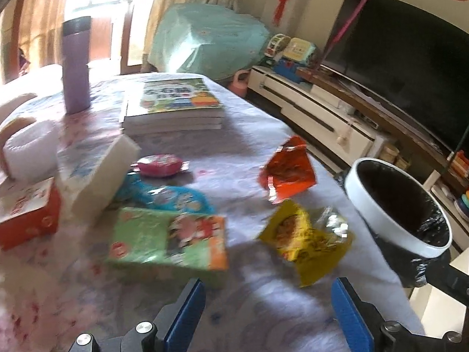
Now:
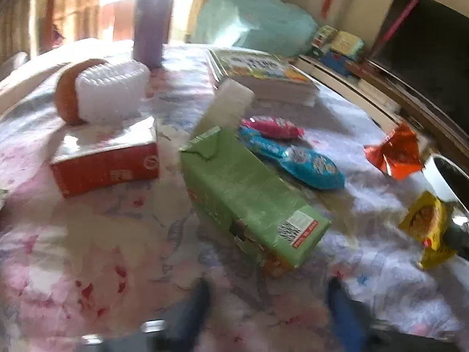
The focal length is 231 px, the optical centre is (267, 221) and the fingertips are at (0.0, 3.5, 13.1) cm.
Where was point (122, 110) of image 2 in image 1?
[42, 166]
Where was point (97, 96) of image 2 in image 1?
[19, 160]
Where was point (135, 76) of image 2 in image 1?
[45, 139]
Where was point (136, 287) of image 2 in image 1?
[42, 319]
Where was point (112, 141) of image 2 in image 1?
[24, 205]
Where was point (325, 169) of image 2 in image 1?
[187, 207]
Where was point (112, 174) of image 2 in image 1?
[27, 232]
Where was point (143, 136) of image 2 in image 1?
[41, 201]
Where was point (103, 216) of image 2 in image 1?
[26, 264]
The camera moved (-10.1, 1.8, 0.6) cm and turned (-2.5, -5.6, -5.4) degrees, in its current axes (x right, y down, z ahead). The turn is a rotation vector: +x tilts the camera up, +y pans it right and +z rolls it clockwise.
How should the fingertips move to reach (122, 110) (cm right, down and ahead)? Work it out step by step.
Same point in image 1: (42, 166)
Lens distortion: too large to triangulate
Estimated depth ~ 18.8 cm
Right of the camera ~ -15.5 cm
Down from the camera ~ -11.8 cm
Offset = (right, down, depth) - fingertips = (-15.5, -11.8, 18.8) - (0.0, 3.5, 13.1) = (-15.5, -15.3, 5.7) cm
Between the fingers? no
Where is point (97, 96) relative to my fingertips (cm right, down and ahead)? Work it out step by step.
Same point in image 1: (19, 160)
Lens distortion: too large to triangulate
Estimated depth ~ 15.1 cm
Right of the camera ~ -16.5 cm
Down from the camera ~ -12.0 cm
Offset = (right, down, depth) - fingertips = (-16.5, -12.0, 15.1) - (0.0, 3.5, 13.1) = (-16.5, -15.5, 2.0) cm
Between the fingers? no
